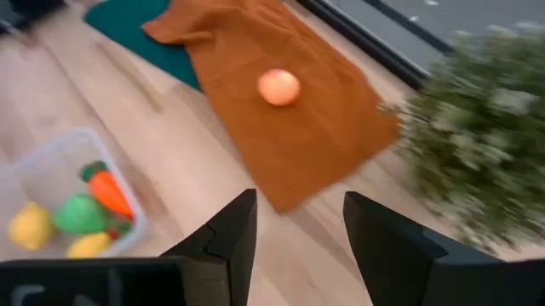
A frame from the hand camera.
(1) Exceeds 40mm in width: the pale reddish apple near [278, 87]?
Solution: yes
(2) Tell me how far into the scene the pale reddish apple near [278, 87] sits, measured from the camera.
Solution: 382mm
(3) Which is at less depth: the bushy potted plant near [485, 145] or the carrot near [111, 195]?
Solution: the bushy potted plant
